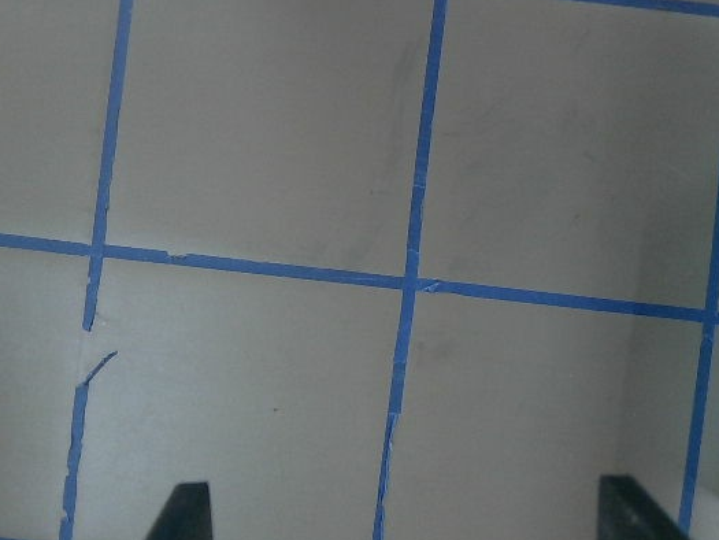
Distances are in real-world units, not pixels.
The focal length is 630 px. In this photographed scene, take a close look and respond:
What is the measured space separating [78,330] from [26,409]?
2.92 inches

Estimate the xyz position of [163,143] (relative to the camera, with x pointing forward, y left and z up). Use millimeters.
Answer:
(492, 153, 99)

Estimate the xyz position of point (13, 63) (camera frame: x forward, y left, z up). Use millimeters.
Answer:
(490, 271, 161)

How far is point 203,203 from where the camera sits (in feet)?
1.618

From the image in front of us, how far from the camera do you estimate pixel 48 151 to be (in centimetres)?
49.2

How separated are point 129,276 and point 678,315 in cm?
43.2

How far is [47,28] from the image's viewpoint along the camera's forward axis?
1.604 feet

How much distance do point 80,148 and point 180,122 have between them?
0.265 feet

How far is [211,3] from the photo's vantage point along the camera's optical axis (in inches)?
19.23

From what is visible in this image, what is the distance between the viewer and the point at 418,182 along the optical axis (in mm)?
493

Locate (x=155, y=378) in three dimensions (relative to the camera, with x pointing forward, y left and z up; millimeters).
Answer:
(497, 160, -85)

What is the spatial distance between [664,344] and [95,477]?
0.460 meters

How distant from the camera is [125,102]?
1.610 feet

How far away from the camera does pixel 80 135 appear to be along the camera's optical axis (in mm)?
491

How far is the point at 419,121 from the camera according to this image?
1.614 ft

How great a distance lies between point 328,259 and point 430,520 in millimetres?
220

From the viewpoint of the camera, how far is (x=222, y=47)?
49.0cm

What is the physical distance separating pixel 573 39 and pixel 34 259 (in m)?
0.454
